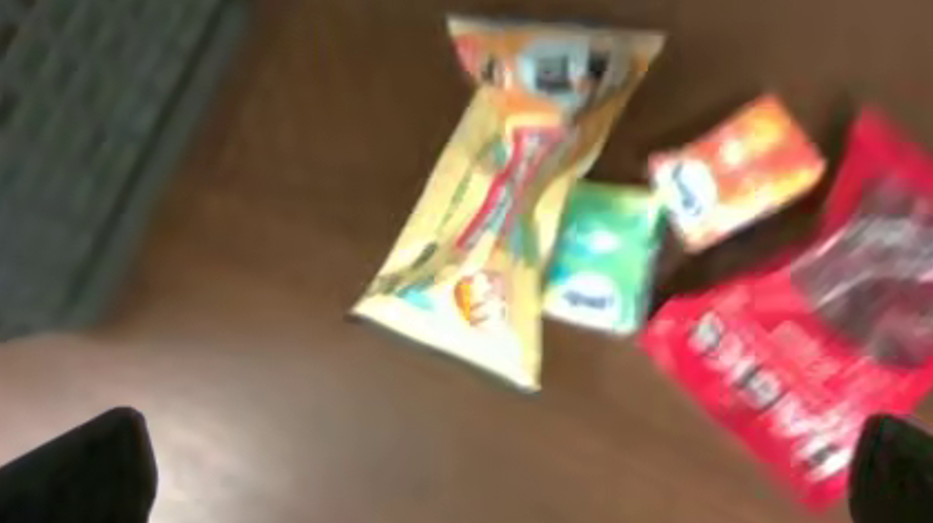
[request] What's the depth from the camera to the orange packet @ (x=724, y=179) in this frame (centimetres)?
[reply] roughly 36.6 centimetres
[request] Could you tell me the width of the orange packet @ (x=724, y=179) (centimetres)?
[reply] roughly 5.0 centimetres
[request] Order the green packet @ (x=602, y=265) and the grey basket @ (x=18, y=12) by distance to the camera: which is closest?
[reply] the green packet
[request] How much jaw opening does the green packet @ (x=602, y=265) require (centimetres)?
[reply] roughly 5.1 centimetres
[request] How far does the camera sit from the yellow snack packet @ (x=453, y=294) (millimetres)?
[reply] roughly 385 millimetres
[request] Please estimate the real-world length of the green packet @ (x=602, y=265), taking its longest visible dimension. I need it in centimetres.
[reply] roughly 7.7 centimetres
